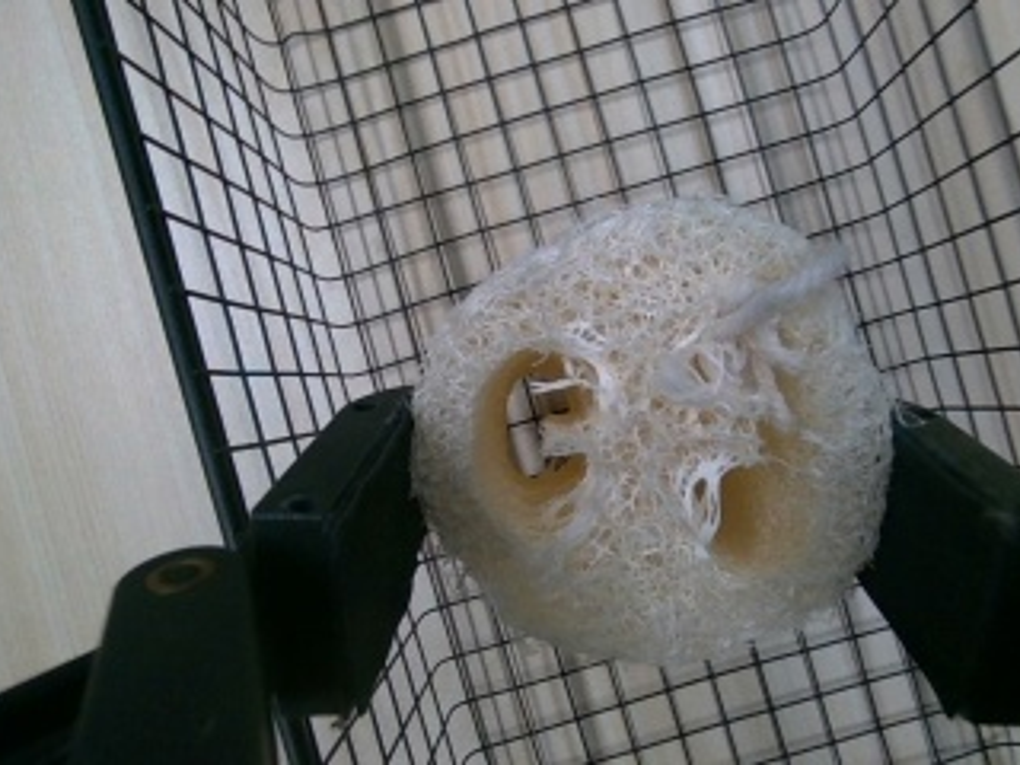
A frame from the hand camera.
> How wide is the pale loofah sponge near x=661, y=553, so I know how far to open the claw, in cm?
Best guess: 5.4 centimetres.
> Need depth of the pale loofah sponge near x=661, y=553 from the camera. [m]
The camera is 0.077 metres from the pale loofah sponge near x=661, y=553.
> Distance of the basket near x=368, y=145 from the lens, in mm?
Estimated at 186 millimetres.
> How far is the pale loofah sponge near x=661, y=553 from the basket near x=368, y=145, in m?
0.151 metres
